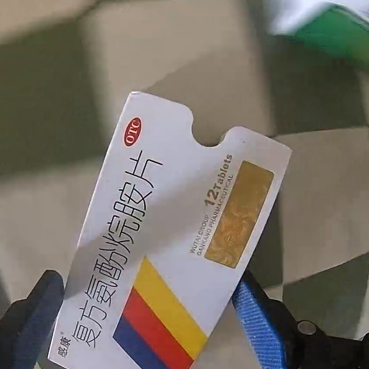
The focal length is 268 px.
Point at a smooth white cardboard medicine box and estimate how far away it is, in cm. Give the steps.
Pixel: (166, 250)
Opposite edges: (83, 223), (240, 280)
Span in the image = sqrt((240 - 83)^2 + (280 - 223)^2) = 167 px
Actual span ≈ 6.8 cm
Distance = focal length * actual span / span in the image = 268 * 6.8 / 167 = 10.9 cm
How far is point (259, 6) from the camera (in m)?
0.107
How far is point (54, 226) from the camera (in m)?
0.120
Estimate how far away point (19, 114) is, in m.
0.113
